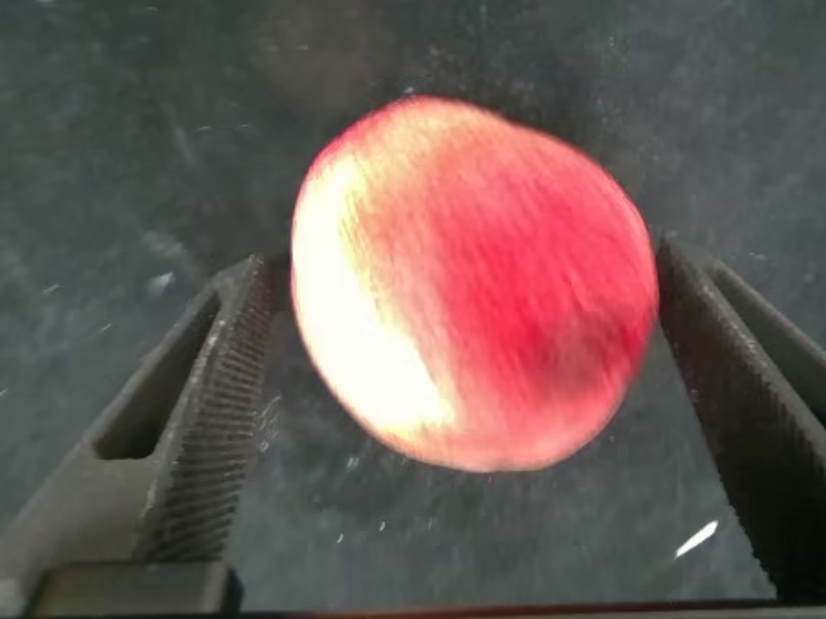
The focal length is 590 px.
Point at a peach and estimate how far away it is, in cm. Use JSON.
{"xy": [475, 277], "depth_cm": 9.1}
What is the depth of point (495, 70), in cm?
14.7
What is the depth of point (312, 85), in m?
0.132
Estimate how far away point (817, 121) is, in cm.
18.9
